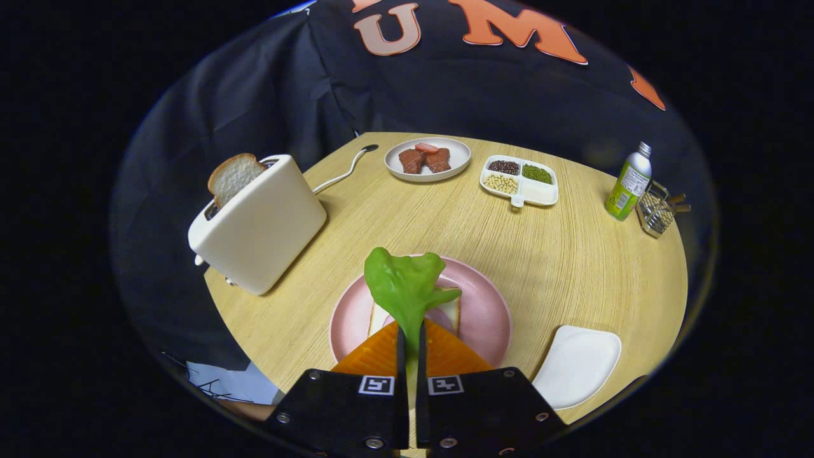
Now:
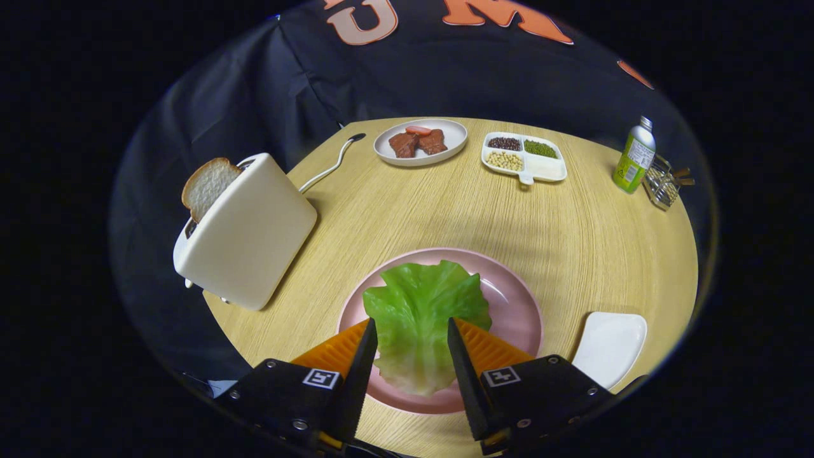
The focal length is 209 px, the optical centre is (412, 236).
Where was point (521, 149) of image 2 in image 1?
[519, 173]
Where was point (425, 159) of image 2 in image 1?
[429, 176]
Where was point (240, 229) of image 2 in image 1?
[257, 220]
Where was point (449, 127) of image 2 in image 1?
[455, 147]
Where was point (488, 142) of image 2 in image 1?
[489, 165]
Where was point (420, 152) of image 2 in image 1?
[425, 169]
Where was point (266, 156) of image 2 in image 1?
[288, 158]
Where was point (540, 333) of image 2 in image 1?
[508, 341]
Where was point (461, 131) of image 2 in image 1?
[466, 152]
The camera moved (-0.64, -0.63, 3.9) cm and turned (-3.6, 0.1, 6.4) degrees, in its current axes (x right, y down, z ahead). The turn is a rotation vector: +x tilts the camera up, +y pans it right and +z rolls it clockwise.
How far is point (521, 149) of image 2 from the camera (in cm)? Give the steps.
In image 1: (519, 173)
Lens distortion: too large to triangulate
Depth by eye ≈ 33.8 cm
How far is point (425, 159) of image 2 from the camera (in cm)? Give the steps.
In image 1: (429, 176)
Lens distortion: too large to triangulate
Depth by eye ≈ 35.5 cm
